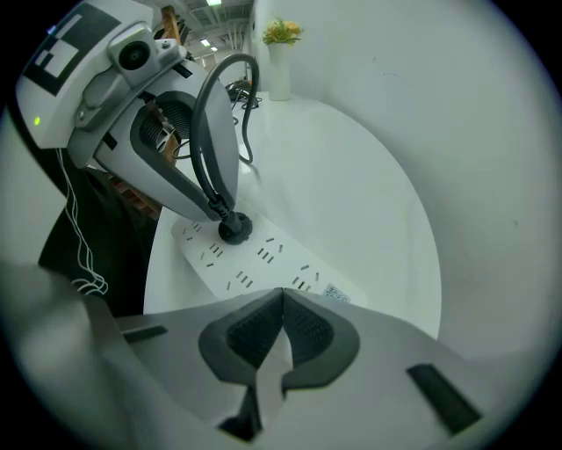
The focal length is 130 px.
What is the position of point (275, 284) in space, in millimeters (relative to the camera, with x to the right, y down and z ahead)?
(-6, 55, 115)

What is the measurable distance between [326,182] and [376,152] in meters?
0.204

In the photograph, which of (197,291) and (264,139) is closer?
(197,291)

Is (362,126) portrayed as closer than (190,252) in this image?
No

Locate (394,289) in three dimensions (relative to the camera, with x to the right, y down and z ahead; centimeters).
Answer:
(14.7, 8.5, 13.2)

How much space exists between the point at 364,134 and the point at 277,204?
36.5 cm

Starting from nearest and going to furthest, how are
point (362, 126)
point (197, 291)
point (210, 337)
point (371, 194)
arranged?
point (210, 337) → point (197, 291) → point (371, 194) → point (362, 126)

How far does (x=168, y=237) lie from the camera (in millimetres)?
160

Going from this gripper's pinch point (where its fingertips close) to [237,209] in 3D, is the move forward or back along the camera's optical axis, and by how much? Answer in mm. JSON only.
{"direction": "forward", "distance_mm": 50}

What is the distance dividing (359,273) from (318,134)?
327mm

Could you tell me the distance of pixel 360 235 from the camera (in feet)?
0.546

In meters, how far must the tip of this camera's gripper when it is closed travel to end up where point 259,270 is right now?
0.023

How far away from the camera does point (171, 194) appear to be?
0.070m

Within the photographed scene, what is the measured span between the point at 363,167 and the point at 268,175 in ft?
0.640

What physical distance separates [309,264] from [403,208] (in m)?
0.215

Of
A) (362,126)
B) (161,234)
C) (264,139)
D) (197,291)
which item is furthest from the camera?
(362,126)

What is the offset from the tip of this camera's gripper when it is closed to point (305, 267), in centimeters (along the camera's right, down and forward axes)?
(2.9, -1.2, 1.5)

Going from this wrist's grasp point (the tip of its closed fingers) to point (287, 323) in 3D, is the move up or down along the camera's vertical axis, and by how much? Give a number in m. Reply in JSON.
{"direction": "down", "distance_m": 0.027}

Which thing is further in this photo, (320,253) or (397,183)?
(397,183)

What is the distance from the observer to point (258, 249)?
0.131 metres

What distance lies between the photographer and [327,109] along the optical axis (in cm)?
40.2

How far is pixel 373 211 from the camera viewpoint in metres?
0.185

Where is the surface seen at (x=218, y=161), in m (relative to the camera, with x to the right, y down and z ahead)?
(-0.042, -0.042, 0.077)

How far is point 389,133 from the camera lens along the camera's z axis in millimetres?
268

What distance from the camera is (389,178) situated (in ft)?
0.731

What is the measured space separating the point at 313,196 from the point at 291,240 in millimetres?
93

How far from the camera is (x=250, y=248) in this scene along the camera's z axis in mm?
131
